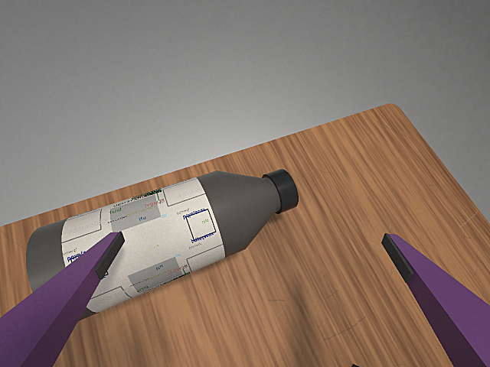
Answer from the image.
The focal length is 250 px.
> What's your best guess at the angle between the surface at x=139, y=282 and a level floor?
58°
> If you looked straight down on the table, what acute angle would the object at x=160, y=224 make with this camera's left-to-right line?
24°
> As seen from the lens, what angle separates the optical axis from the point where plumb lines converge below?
25°
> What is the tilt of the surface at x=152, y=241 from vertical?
72°
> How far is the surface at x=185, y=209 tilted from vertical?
87°
